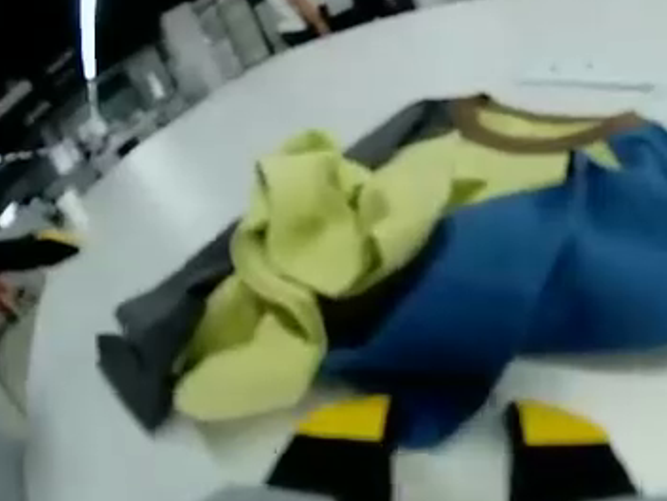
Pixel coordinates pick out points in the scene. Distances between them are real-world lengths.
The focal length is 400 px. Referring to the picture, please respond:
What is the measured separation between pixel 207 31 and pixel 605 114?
6.346 metres

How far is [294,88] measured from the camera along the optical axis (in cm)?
74.3

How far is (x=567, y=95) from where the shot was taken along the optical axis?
0.842ft

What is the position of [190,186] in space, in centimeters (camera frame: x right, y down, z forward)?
(-19.8, -8.0, 51.3)

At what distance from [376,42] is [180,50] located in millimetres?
5589

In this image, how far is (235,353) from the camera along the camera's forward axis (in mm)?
170

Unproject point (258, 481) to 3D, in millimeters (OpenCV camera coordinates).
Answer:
(-37, 94, 144)

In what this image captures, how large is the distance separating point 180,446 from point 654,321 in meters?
0.216

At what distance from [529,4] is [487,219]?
0.721m

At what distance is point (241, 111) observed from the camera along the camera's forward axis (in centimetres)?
81.1

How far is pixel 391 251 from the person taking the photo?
0.130 meters

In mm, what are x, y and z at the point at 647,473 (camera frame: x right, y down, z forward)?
(84, 70, 75)

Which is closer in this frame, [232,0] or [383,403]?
[383,403]

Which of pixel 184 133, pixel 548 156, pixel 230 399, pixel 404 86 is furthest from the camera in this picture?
pixel 184 133

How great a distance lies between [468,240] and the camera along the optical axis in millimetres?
128

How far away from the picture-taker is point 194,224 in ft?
1.287

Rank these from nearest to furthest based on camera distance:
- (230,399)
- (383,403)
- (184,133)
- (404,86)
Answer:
1. (383,403)
2. (230,399)
3. (404,86)
4. (184,133)

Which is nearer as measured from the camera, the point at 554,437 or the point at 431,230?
the point at 554,437

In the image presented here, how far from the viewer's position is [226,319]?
0.181 m

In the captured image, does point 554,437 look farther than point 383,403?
No

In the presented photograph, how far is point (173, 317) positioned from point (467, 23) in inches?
27.55

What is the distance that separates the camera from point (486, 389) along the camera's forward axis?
4.55 inches

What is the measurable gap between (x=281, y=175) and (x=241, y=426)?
0.391 ft
